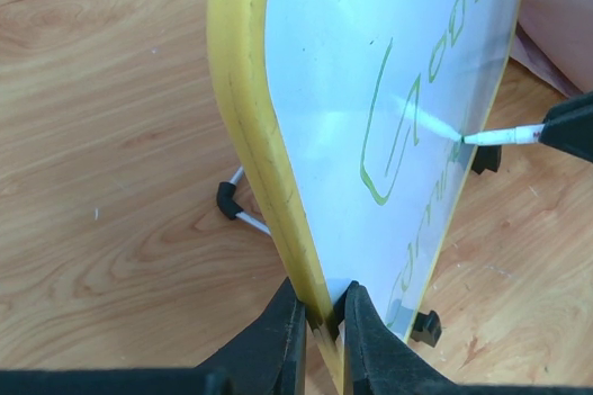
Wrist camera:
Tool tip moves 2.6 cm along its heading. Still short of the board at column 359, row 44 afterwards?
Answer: no
